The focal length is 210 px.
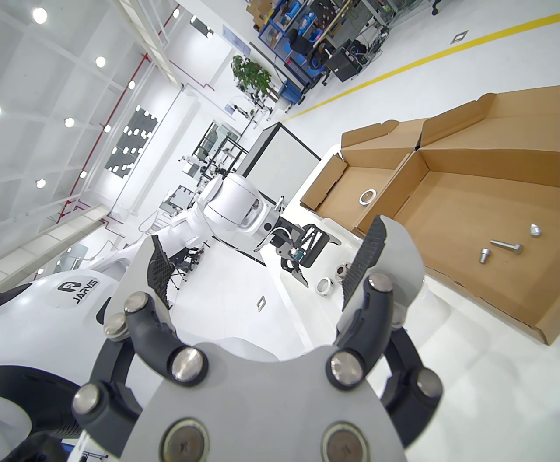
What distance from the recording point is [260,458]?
4.3cm

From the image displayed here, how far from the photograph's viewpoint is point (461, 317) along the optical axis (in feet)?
0.931

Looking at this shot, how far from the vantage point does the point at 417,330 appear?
1.055 feet

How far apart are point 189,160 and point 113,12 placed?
2977 mm

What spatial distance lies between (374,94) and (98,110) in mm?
5464

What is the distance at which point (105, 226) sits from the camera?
5.725 m

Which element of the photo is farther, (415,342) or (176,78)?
(176,78)

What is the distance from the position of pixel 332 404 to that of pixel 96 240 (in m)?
7.192

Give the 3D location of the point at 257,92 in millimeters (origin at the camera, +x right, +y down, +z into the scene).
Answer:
(-312, -3326, 5099)

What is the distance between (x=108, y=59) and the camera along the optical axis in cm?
378.1

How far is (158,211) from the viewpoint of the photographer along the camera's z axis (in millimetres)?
5736

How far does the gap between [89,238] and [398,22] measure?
8021 mm

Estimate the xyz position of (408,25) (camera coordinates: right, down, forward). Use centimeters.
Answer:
(194.4, -279.6, 260.1)

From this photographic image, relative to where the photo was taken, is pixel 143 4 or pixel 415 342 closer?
pixel 415 342

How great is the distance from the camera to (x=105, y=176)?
5485mm

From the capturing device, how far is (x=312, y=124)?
3.884 metres

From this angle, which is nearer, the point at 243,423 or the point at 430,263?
the point at 243,423
